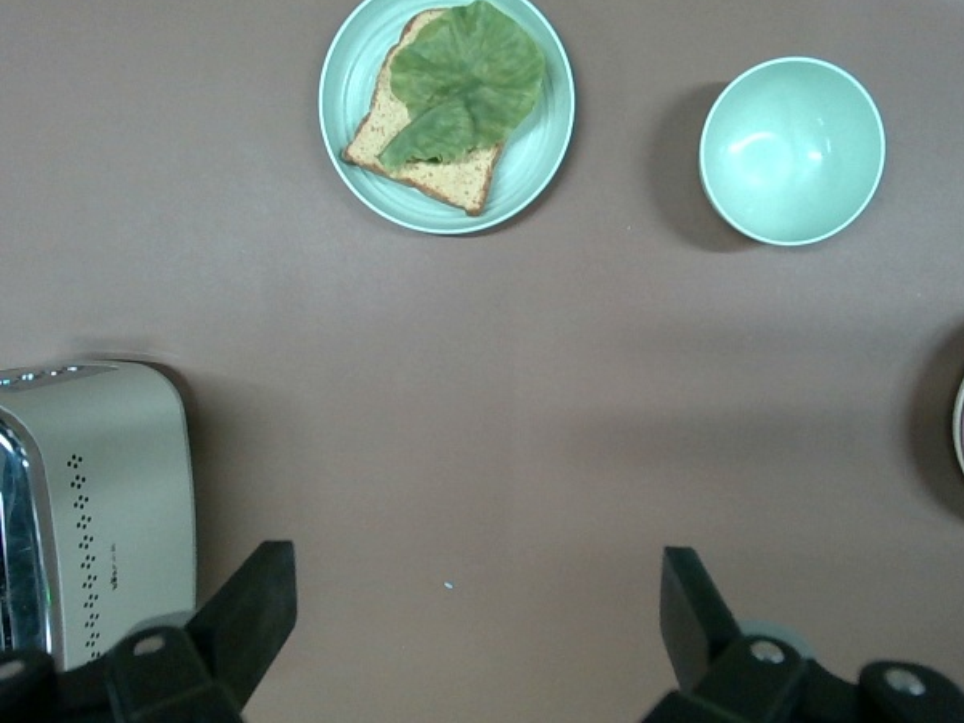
To be in line with the toaster near column 98, row 515, the fingertips should slide 26.4 cm to the left.
To be in line with the blue plate near column 533, row 154, the fingertips should slide 2.2 cm to the right.
The approach-axis offset between the TCP and the toaster near column 98, row 515 is 23.2 cm.
The fingertips would draw level with the blue plate near column 533, row 154 after a forward move of 34.7 cm.
